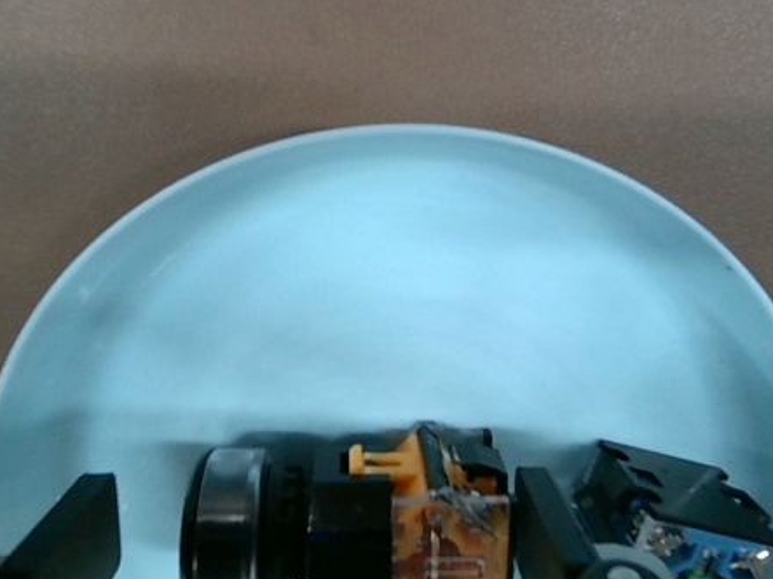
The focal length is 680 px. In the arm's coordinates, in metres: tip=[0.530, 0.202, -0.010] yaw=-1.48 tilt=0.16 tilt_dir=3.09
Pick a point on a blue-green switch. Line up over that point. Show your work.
Blue-green switch: at (672, 529)
Spot straight below the gripper: (320, 484)
Gap right in the image ≈ 0.074 m
Gap up in the image ≈ 0.007 m, ignoring height (the point only appears below the landing spot because of the viewpoint)
Image right, in the arm's axes = (cos(yaw), sin(yaw)) = (cos(-1.48), sin(-1.48)) = (0.091, -0.996)
Image up, in the arm's axes = (-sin(yaw), cos(yaw)) = (0.996, 0.091)
Move = gap right · image right + gap up · image up = 0.074 · (0.091, -0.996) + 0.007 · (0.996, 0.091) = (0.014, -0.073) m
Target = tip + move = (0.530, 0.202) + (0.014, -0.073) = (0.544, 0.129) m
Distance to move = √(0.014² + (-0.073)²) = 0.074 m
Lined up before the move (within 0.02 m)? 0.074 ≥ 0.02, so no
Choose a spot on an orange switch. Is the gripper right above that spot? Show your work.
Orange switch: at (449, 557)
Spot straight below the gripper: (320, 484)
Gap right in the image ≈ 0.028 m
Gap up in the image ≈ 0.003 m
Image right, in the arm's axes = (cos(yaw), sin(yaw)) = (cos(-1.48), sin(-1.48)) = (0.091, -0.996)
Image up, in the arm's axes = (-sin(yaw), cos(yaw)) = (0.996, 0.091)
Move = gap right · image right + gap up · image up = 0.028 · (0.091, -0.996) + 0.003 · (0.996, 0.091) = (0.006, -0.028) m
Target = tip + move = (0.530, 0.202) + (0.006, -0.028) = (0.536, 0.174) m
Distance to move = √(0.006² + (-0.028)²) = 0.029 m
Lined up (within 0.02 m)? 0.029 ≥ 0.02, so no
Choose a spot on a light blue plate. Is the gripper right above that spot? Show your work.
Light blue plate: at (412, 255)
Spot straight below the gripper: (320, 484)
Gap right in the image ≈ 0.022 m
Gap up in the image ≈ 0.059 m
Image right, in the arm's axes = (cos(yaw), sin(yaw)) = (cos(-1.48), sin(-1.48)) = (0.091, -0.996)
Image up, in the arm's axes = (-sin(yaw), cos(yaw)) = (0.996, 0.091)
Move = gap right · image right + gap up · image up = 0.022 · (0.091, -0.996) + 0.059 · (0.996, 0.091) = (0.061, -0.017) m
Target = tip + move = (0.530, 0.202) + (0.061, -0.017) = (0.591, 0.185) m
Distance to move = √(0.061² + (-0.017)²) = 0.063 m
Lined up (within 0.02 m)? 0.063 ≥ 0.02, so no
